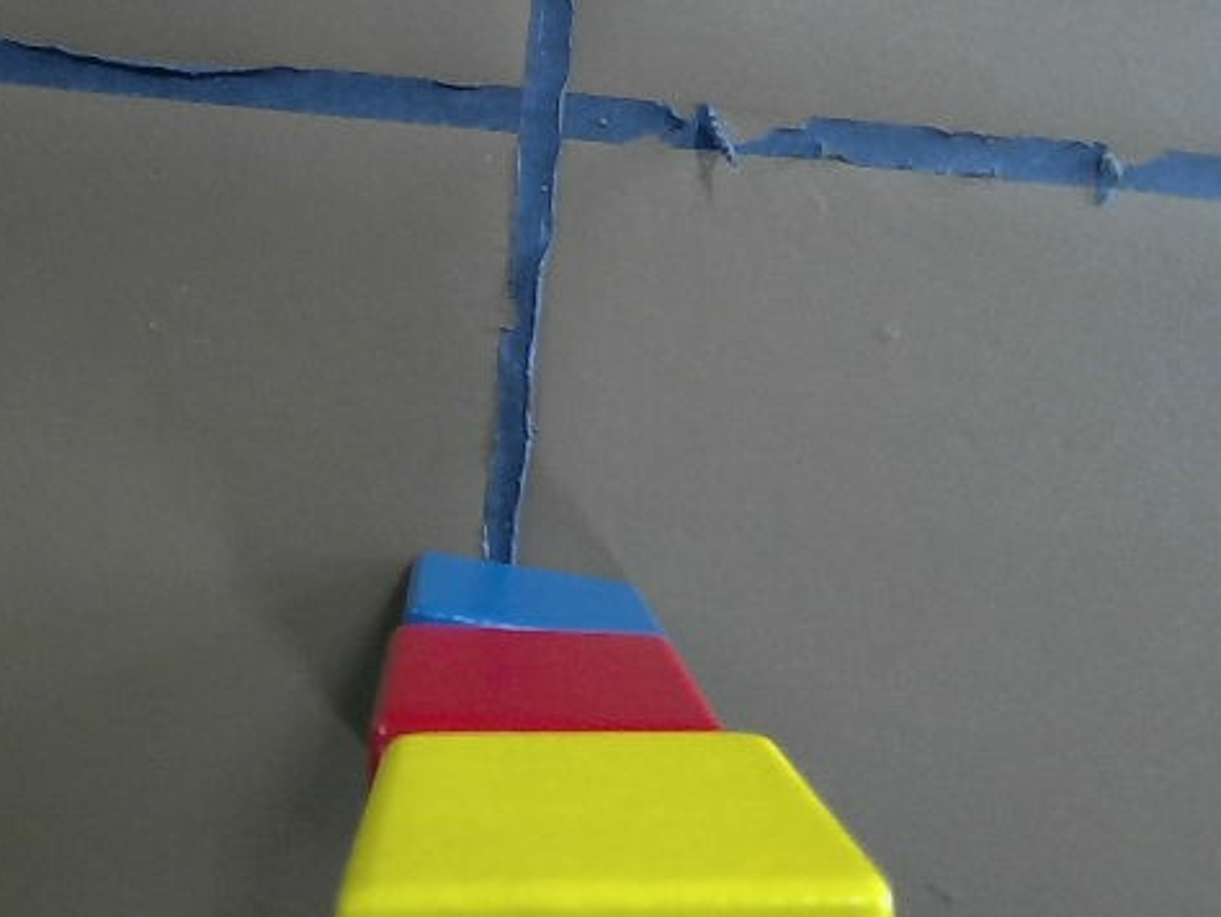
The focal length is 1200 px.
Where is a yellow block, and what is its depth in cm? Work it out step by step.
Location: (503, 843)
Endpoints: (356, 844), (856, 844)
Size in pixels = 856 - 356 = 500 px
Real size ≈ 5.0 cm
Distance = focal length × real size / size in pixels = 1200 × 5.0 / 500 = 12.0 cm
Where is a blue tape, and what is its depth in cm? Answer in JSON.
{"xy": [542, 209], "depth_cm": 26.4}
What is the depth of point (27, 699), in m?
0.265
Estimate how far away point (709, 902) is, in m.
0.112
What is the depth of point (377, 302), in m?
0.264
